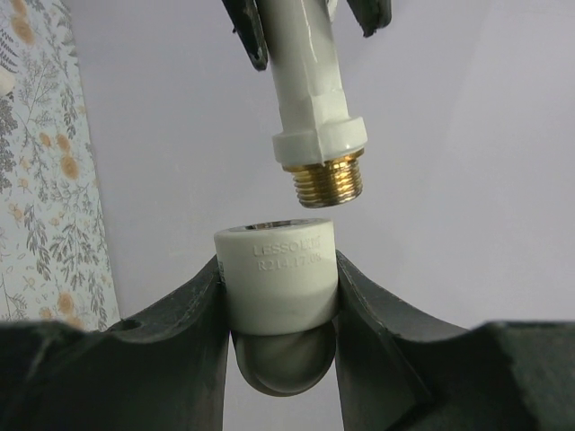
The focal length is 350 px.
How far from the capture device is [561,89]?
57.3cm

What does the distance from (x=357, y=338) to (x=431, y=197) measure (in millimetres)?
540

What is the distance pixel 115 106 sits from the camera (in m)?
0.648

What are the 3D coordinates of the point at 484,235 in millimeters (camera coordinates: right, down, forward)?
(324, 31, 570)

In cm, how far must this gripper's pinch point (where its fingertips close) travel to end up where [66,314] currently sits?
47.6

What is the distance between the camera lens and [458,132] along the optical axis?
58.4 cm

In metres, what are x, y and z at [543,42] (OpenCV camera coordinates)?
(0.428, -0.290, 0.580)

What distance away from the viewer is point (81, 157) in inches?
23.78

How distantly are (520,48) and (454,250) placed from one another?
35.8 cm

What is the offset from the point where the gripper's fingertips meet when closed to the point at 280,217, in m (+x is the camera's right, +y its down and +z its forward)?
(-0.007, -0.016, 0.455)

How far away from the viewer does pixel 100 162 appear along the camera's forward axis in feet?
2.109

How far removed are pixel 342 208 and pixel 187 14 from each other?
1.497 ft

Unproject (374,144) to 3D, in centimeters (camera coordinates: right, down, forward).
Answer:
(15.0, -12.3, 59.7)

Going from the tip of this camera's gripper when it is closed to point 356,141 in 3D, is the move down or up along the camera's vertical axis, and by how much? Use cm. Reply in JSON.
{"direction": "up", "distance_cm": 3.7}

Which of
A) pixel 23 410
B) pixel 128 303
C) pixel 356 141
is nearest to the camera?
pixel 23 410

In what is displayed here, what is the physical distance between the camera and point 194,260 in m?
0.613

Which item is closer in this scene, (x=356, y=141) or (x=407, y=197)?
(x=356, y=141)

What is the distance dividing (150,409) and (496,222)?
2.058 feet

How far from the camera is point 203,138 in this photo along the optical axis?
626mm

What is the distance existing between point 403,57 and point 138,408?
2.173 ft

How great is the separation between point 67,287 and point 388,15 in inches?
22.21

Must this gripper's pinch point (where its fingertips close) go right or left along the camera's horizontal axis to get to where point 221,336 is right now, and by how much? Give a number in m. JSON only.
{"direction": "left", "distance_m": 0.019}

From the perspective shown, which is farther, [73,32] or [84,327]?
[73,32]

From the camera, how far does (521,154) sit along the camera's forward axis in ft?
1.878

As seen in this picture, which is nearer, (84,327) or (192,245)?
(84,327)

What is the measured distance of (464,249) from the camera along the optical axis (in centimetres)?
57.2

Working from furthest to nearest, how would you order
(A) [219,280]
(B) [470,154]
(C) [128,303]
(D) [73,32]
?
(D) [73,32] > (C) [128,303] > (B) [470,154] > (A) [219,280]
